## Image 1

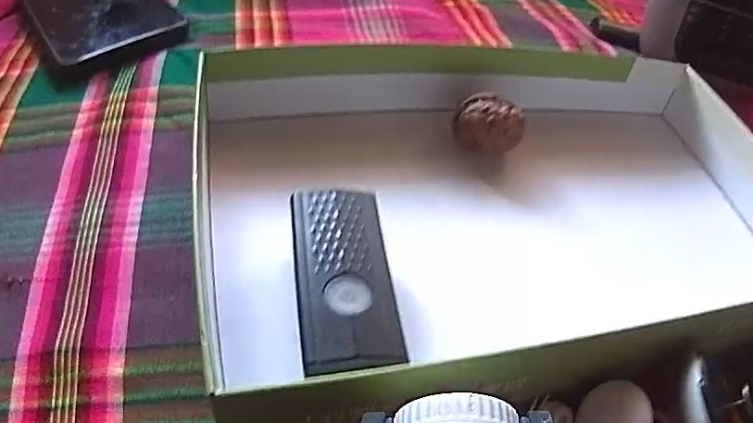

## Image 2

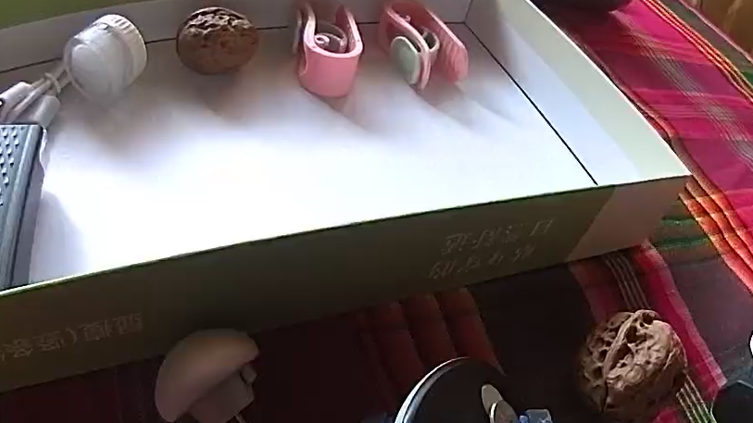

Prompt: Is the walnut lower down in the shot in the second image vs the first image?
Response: Yes.

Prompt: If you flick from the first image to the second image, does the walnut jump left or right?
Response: Right.

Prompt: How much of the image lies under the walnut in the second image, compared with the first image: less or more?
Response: Less.

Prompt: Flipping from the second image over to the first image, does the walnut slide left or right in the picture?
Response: Left.

